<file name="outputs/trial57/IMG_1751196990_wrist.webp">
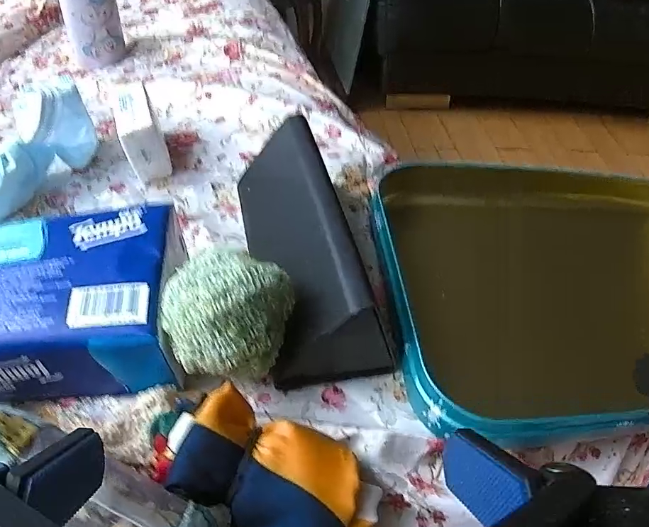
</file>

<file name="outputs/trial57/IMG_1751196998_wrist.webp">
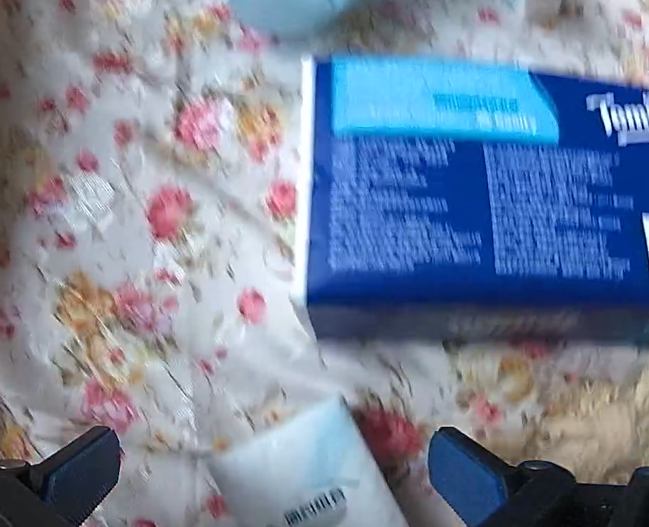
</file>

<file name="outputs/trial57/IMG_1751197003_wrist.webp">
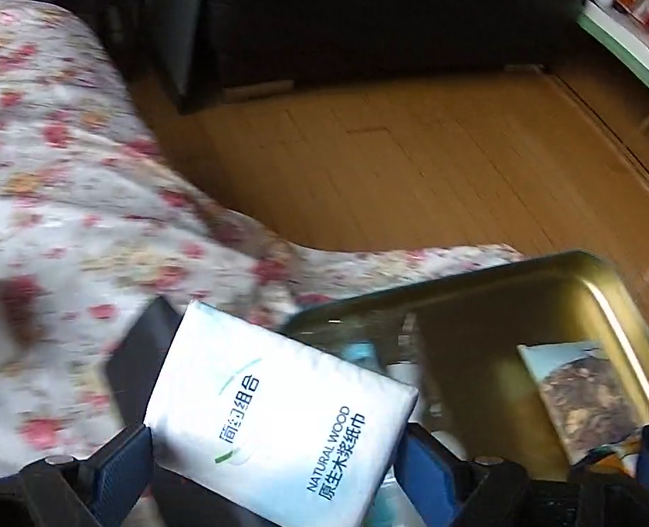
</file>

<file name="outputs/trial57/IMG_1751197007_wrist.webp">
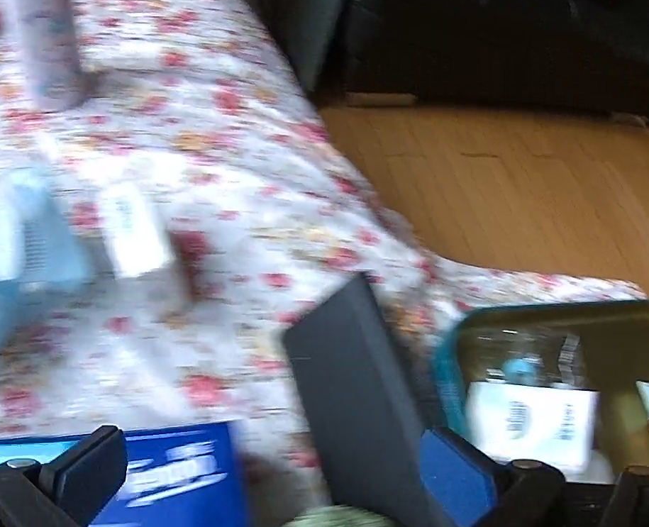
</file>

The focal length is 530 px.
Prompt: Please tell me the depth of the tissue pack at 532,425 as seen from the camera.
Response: 26.8 cm.

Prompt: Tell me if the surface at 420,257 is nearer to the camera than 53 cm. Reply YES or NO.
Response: YES.

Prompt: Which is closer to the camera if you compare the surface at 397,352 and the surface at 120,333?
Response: The surface at 397,352.

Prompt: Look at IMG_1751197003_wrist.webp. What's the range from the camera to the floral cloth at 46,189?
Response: 36.9 cm.

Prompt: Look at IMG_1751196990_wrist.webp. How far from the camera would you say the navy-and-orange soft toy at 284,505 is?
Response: 18.5 cm.

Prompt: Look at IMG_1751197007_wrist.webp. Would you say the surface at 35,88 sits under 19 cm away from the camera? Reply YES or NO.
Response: NO.

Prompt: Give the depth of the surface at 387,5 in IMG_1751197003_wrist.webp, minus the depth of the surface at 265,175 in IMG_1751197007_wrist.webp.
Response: 60.4 cm.

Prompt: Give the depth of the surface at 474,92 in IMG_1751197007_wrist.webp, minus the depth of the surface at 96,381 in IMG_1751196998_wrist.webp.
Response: 91.9 cm.

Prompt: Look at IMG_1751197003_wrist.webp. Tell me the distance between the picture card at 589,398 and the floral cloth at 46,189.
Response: 42.3 cm.

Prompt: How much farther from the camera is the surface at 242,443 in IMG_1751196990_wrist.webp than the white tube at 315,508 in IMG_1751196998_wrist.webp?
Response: 4.4 cm.

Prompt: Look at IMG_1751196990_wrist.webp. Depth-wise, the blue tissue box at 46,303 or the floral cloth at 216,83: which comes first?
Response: The blue tissue box.

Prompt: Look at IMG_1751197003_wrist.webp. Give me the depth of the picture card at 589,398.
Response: 31.6 cm.

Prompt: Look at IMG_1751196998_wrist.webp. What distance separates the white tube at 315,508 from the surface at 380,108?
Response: 12.9 cm.

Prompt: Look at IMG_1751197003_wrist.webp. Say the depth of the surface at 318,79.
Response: 117.4 cm.

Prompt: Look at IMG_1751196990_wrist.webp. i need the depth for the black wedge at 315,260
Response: 26.4 cm.

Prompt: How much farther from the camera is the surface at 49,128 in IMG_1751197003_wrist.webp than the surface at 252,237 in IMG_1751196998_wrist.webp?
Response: 17.9 cm.

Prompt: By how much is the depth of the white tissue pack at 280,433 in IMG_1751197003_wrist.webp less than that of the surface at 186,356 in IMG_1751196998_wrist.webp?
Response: 6.9 cm.

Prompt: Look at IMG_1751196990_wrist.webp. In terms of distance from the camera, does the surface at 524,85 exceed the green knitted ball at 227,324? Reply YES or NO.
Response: YES.

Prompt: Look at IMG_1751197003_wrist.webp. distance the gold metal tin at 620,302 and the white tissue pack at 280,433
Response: 36.4 cm.

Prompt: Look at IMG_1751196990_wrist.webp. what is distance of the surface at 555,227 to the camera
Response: 38.0 cm.

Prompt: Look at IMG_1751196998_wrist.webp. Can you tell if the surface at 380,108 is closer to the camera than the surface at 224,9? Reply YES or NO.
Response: YES.

